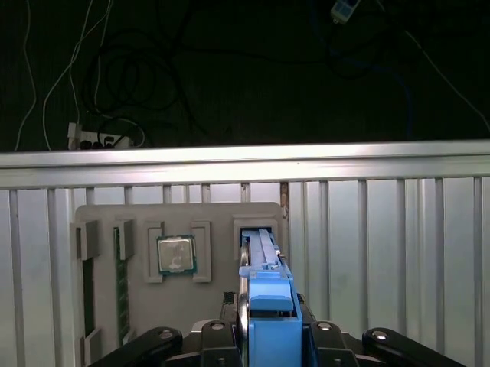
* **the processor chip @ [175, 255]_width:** 3.5 cm
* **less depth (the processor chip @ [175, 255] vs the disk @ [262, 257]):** the disk
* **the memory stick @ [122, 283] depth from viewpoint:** 28.7 cm
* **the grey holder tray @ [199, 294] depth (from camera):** 30.3 cm
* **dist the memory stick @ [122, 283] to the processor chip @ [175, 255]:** 5.7 cm
